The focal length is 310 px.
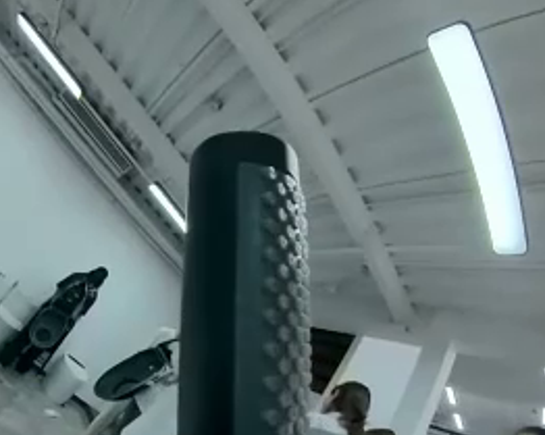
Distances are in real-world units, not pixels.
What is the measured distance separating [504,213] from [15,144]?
4.903m

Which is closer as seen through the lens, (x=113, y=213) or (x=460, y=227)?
(x=460, y=227)

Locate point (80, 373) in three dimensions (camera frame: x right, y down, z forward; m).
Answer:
(-2.325, 1.849, 3.055)

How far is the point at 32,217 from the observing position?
11.064ft

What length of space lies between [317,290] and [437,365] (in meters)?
1.674

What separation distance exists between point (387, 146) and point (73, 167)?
12.641 ft

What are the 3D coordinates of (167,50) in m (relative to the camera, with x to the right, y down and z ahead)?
(-0.845, -1.438, 2.482)

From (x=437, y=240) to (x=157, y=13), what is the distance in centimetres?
275.3

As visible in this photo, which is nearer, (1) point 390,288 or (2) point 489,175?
(2) point 489,175

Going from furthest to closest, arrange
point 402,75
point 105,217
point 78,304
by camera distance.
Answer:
point 105,217, point 78,304, point 402,75

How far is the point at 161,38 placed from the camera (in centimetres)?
240.9

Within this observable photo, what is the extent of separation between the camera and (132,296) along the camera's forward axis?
413.1 centimetres

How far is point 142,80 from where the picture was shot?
9.531ft

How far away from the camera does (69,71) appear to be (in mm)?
2830

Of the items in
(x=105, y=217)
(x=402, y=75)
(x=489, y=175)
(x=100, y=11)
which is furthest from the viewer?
(x=105, y=217)

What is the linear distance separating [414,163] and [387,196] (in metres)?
0.358

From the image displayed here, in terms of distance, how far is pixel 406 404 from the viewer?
208.6 cm

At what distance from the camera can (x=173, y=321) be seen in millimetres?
4486

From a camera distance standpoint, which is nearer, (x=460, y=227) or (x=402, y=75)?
(x=402, y=75)

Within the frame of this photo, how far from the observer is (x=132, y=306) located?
4.107 metres

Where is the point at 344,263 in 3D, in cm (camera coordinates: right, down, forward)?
(70.9, 43.6, 305.2)

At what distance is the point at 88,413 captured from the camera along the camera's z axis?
3.246m

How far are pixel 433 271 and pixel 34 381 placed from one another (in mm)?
4321
